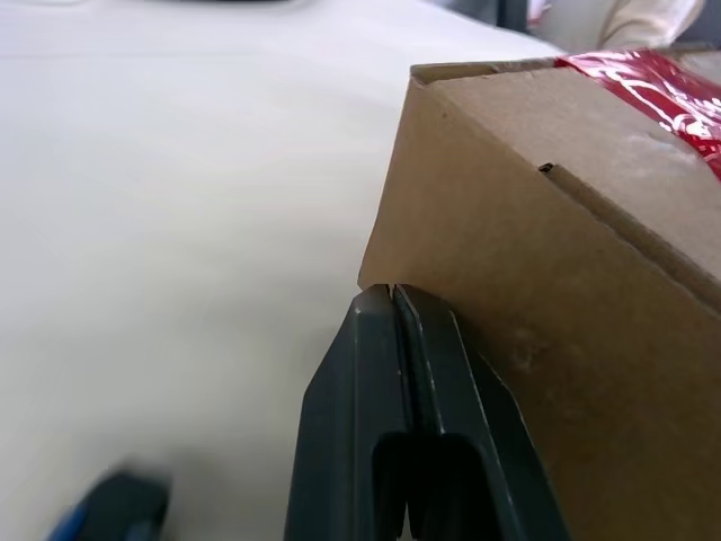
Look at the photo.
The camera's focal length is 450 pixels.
How far away does the spot at <564, 211> sit from the point where this was shot? Report lengths in meters. Digits only. 0.067
the depth at the spot at <607, 112>? Report lengths in meters. Digits only. 0.100
What's the distance from my viewpoint to the spot at <506, 207>? Report lengths in meters. Digits only. 0.074
How far does the camera sit from the spot at <571, 317>? Report lengths in meters. Digits only. 0.068
What's the distance from my viewpoint to the spot at <616, 380>? Report lengths in meters. Digits only. 0.065
How far does the camera sit from the spot at <214, 484>? Report lengths in meters. Digits only. 0.082
From this vantage point, how far off is the spot at <481, 186>? Report lengths in meters. Digits only. 0.077
Quick check: how far is the spot at <564, 211> from the spot at <616, 380>? Report lengths in meters. Digits only. 0.026
